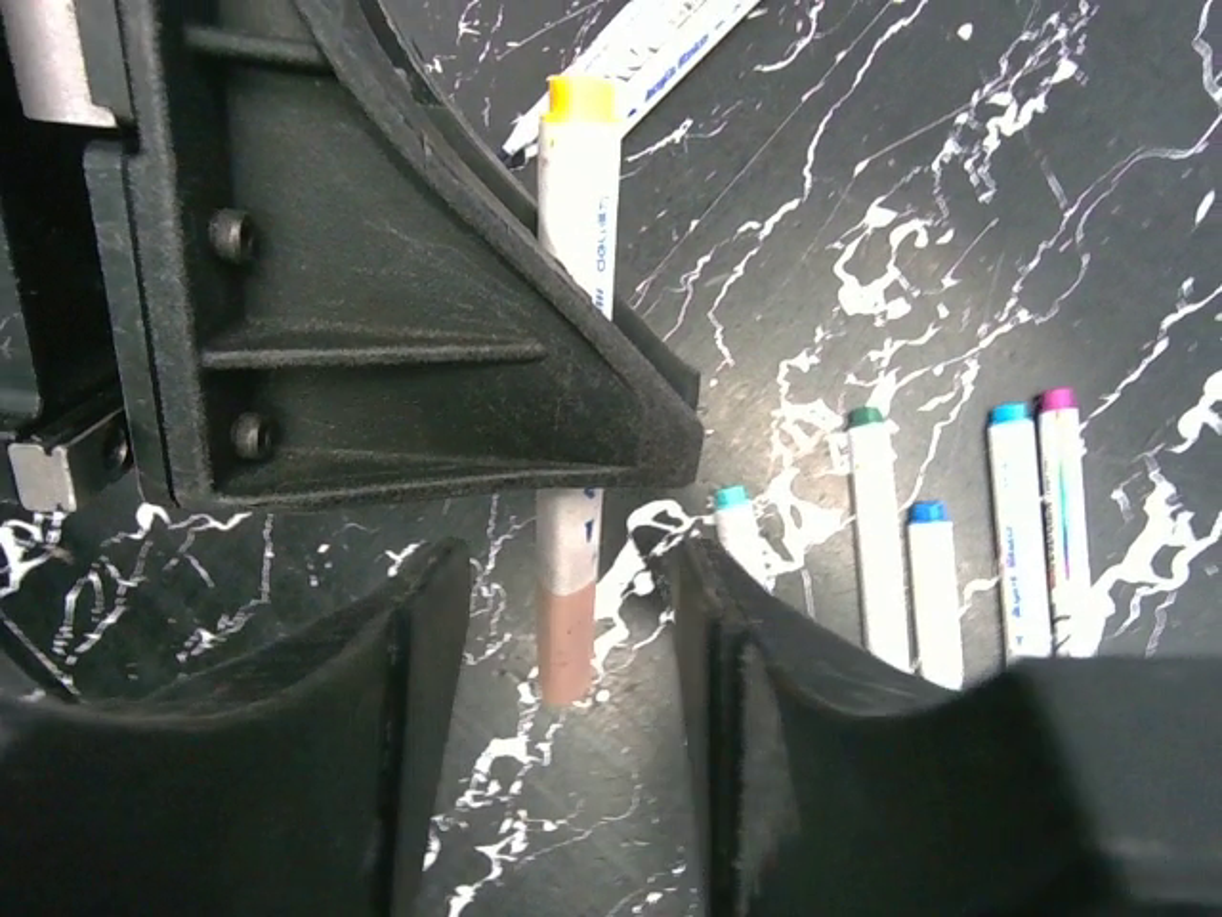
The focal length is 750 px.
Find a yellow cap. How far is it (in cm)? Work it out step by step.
Location: (579, 96)
Endpoints: (550, 98), (613, 98)
Size in the image = 613 − 550 = 63 px
Physical size ≈ 1.0 cm
Distance from the camera = focal length × physical size / size in the image = 750 × 1.0 / 63 = 11.9 cm
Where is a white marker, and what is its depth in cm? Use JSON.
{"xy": [1012, 428], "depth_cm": 24.9}
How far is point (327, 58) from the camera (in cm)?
9.2
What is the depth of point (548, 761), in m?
0.272
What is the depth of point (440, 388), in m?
0.120
